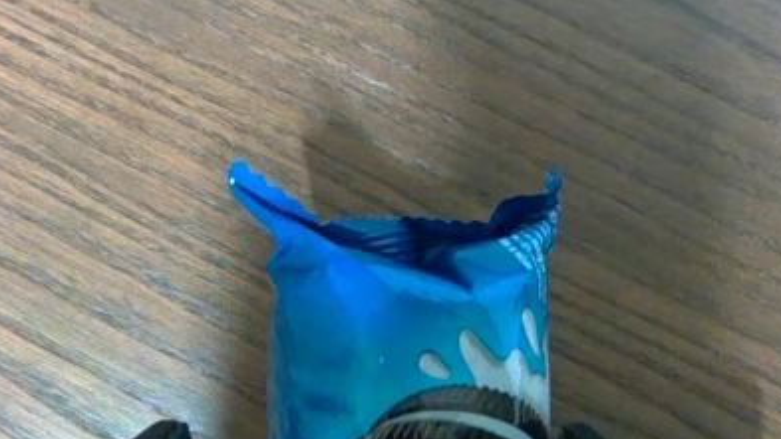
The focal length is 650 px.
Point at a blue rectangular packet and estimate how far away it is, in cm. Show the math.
Pixel: (408, 350)
Edges: (269, 374), (548, 381)
Span in pixels = sqrt((548 - 269)^2 + (381 - 374)^2) = 279 px
Physical span ≈ 4.0 cm
Distance from the camera = focal length * physical span / span in pixels = 650 * 4.0 / 279 = 9.3 cm
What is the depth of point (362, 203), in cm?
12.7
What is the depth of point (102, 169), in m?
0.127
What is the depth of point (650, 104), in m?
0.131
